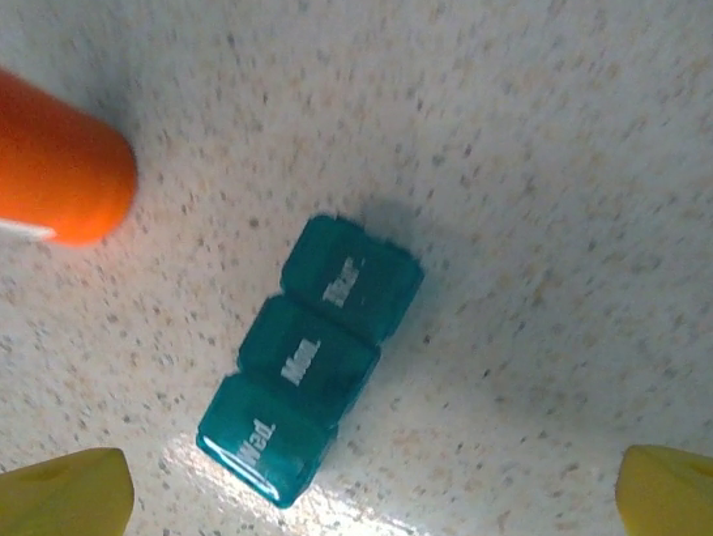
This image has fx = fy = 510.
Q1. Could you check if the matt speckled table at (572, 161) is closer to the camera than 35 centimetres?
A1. Yes.

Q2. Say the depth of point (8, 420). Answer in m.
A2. ~0.212 metres.

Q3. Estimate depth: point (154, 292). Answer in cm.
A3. ~20.0 centimetres.

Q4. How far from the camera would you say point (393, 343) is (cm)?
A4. ~17.3 centimetres.

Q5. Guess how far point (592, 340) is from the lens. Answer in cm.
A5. ~15.6 centimetres.

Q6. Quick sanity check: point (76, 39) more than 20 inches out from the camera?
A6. No.

